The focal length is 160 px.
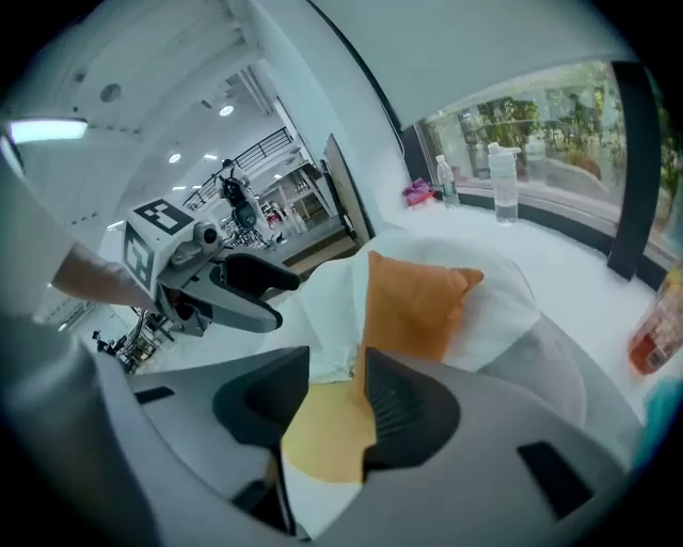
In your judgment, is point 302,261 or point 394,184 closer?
point 394,184

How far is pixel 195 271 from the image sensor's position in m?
0.130

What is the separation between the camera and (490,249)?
0.231m

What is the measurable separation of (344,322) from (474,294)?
0.382 meters

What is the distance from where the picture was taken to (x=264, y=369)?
0.063 metres

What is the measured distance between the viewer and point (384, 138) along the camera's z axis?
690mm

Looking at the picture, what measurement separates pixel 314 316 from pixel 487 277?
0.512 meters

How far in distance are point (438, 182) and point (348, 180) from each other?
63.8 centimetres

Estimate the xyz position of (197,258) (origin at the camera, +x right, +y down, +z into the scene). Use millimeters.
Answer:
(-156, -13, 144)

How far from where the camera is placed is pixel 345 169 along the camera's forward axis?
107.7 cm

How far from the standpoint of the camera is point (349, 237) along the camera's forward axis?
5.764 feet

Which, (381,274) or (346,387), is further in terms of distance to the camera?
(346,387)

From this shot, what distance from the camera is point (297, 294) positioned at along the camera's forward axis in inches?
24.20

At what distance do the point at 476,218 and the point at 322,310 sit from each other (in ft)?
2.116

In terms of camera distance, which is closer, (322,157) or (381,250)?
(381,250)

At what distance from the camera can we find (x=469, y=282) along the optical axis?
186mm

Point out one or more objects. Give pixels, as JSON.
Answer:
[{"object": "cushion", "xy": [417, 303]}]

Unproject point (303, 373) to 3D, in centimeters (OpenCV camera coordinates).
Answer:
(-2.3, 6.6, 9.1)
